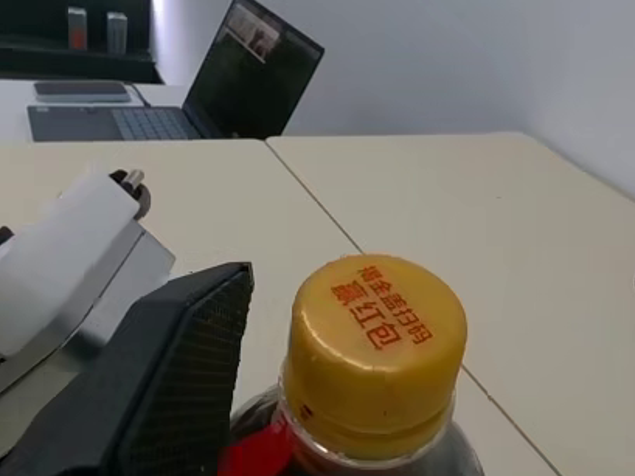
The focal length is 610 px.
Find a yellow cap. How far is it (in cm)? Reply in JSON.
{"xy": [379, 327], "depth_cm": 8.1}
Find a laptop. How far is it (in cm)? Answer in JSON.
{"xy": [261, 44], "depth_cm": 86.2}
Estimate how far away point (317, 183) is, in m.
0.559
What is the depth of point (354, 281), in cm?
8.9
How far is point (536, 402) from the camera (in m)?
0.362
